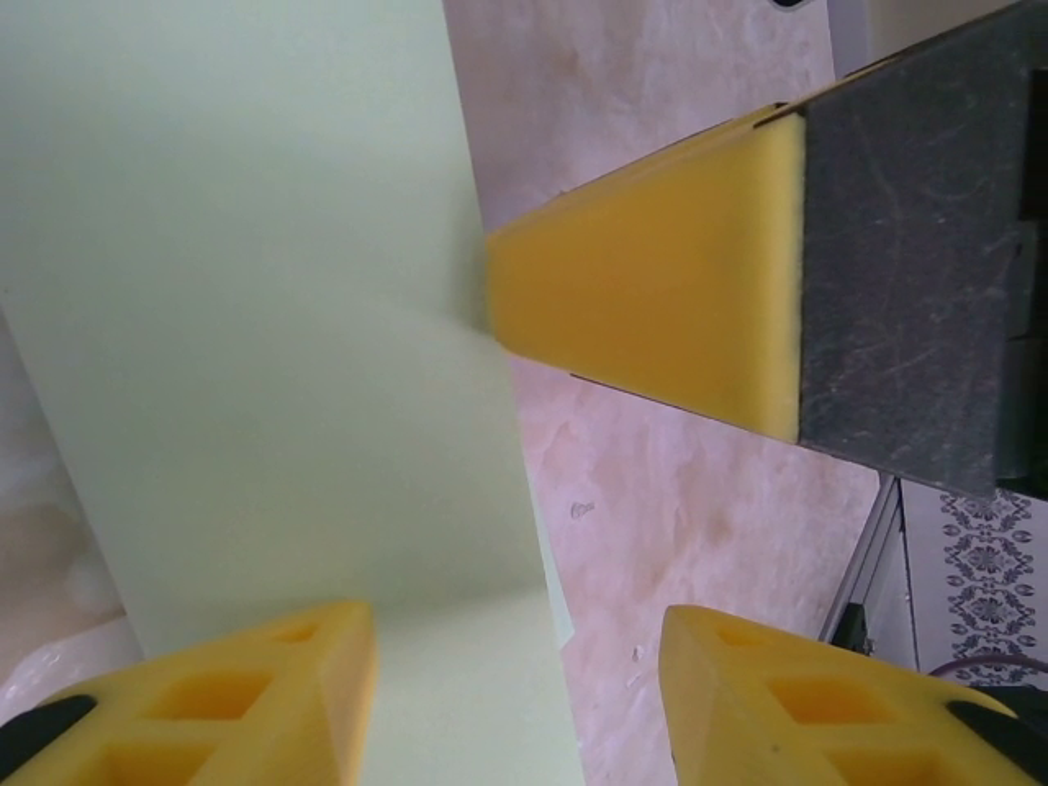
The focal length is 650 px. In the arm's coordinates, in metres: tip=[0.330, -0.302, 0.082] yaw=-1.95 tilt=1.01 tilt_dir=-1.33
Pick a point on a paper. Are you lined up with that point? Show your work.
Paper: pixel (344, 347)
Where the gripper would land, going straight down: (269, 573)
Gap right in the image ≈ -0.019 m (measured in the arm's xy plane; from this camera angle, the point appears right of the landing spot)
Gap up in the image ≈ 0.041 m
Image right, in the arm's axes = (cos(yaw), sin(yaw)) = (cos(-1.95), sin(-1.95)) = (-0.370, -0.929)
Image up, in the arm's axes = (-sin(yaw), cos(yaw)) = (0.929, -0.370)
Move = gap right × image right + gap up × image up = -0.019 × (-0.370, -0.929) + 0.041 × (0.929, -0.370) = (0.045, 0.002) m
Target = tip + move = (0.330, -0.302) + (0.045, 0.002) = (0.375, -0.300) m
Distance to move = √(0.045² + 0.002²) = 0.045 m
Lined up (within 0.02 m)? 0.045 ≥ 0.02, so no
